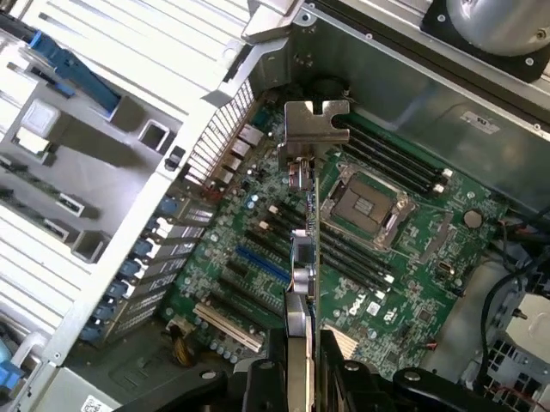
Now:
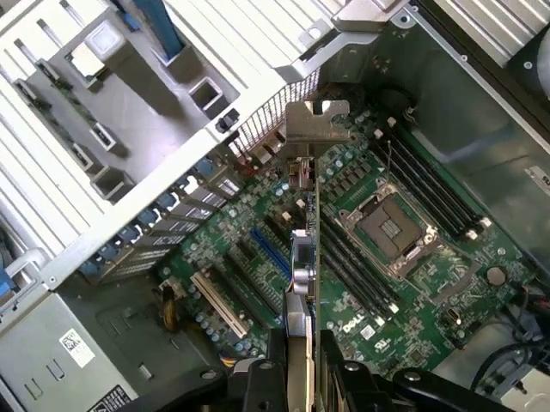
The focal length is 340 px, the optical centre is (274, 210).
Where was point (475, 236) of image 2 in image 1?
[442, 188]
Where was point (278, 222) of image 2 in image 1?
[259, 233]
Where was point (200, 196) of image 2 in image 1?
[178, 232]
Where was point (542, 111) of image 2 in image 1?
[452, 62]
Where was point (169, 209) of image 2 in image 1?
[149, 254]
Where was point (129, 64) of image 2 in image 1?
[71, 132]
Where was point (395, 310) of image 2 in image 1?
[391, 280]
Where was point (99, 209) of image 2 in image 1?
[86, 272]
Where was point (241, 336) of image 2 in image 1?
[257, 350]
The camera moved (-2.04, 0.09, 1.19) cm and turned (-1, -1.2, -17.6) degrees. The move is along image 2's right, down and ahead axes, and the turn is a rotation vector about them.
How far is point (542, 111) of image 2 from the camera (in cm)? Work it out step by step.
In image 1: (452, 62)
Lens distortion: small
Without the rotation = (452, 62) rotated by (1, 1.2, 17.6) degrees = (500, 116)
Parallax in x = 500 - 542 = -42 px
Pixels from centre = 500 - 274 = 226 px
Depth = (focal length * move right - pixels from centre * move ahead) / parallax = (340 * (-2.04) - 226 * 1.19) / (-42) = (-693.6 - 268.94) / (-42) = -962.54 / (-42) = 22.9 cm
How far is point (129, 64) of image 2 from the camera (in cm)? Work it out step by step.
In image 1: (71, 132)
Lens distortion: small
Without the rotation = (71, 132) rotated by (1, 1.2, 17.6) degrees = (113, 70)
Parallax in x = 113 - 129 = -16 px
Pixels from centre = 113 - 274 = -161 px
Depth = (focal length * move right - pixels from centre * move ahead) / parallax = (340 * (-2.04) - (-161) * 1.19) / (-16) = (-693.6 - (-191.59)) / (-16) = -502.01 / (-16) = 31.4 cm
